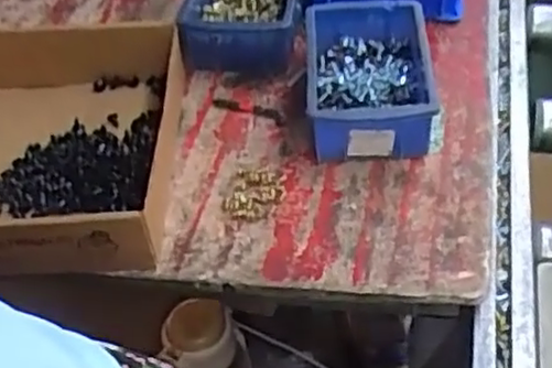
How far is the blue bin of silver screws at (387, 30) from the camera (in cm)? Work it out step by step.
Endpoints: (373, 0), (373, 158)
Actual size ≈ 12.5 cm
Apparent size = 158 - 0 = 158 px
Focal length ≈ 750 px
Distance from the camera = focal length * actual size / apparent size = 750 * 12.5 / 158 = 59.3 cm
